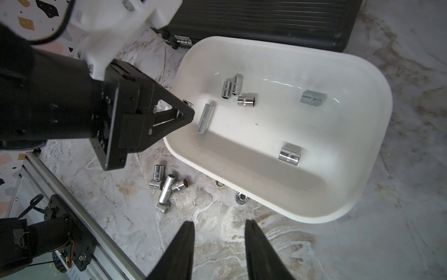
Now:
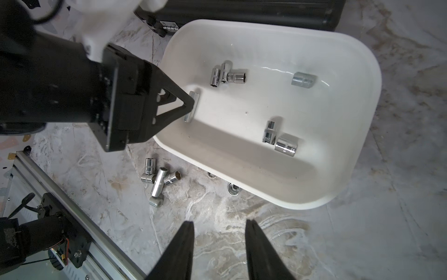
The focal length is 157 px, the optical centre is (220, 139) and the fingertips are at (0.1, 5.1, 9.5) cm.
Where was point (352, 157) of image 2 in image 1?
[362, 174]
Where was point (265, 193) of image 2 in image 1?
[272, 204]
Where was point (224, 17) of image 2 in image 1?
[237, 35]
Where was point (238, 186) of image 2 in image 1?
[245, 195]
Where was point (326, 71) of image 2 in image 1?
[336, 88]
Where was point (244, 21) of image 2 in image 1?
[256, 40]
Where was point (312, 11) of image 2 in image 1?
[322, 34]
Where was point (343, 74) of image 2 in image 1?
[353, 93]
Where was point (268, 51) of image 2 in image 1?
[279, 67]
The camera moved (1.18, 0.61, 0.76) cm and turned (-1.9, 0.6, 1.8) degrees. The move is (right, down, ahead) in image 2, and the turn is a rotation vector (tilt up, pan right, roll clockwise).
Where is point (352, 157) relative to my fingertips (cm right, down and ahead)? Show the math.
In image 1: (362, 174)
Lens distortion: small
Without the rotation = (362, 174) rotated by (1.9, -0.6, -1.8) degrees = (359, 164)
Shift in x = 359 − 352 = 7 px, too small to triangulate
Depth by eye ≈ 13.8 cm
Right of the camera = (x − centre x) × depth ÷ focal length = (352 − 220) × 13.8 ÷ 157 = 11.6 cm
Down from the camera = (y − centre y) × depth ÷ focal length = (157 − 139) × 13.8 ÷ 157 = 1.6 cm
From the fingertips = (right, down, depth) − fingertips = (11.6, 1.6, 13.8) − (0.1, 5.1, 9.5) = (11.5, -3.5, 4.3) cm
Would the fingertips close on that exact spot? no
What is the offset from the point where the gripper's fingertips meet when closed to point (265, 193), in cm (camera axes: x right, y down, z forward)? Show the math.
In image 1: (272, 204)
Lens distortion: small
Without the rotation = (272, 204) rotated by (1.9, -0.6, -1.8) degrees = (271, 196)
Shift in x = 271 − 265 = 6 px, too small to triangulate
Depth by eye ≈ 16.0 cm
Right of the camera ≈ 4.6 cm
Down from the camera ≈ 5.2 cm
From the fingertips = (right, down, depth) − fingertips = (4.6, 5.2, 16.0) − (0.1, 5.1, 9.5) = (4.5, 0.1, 6.5) cm
Would the fingertips close on that exact spot? no
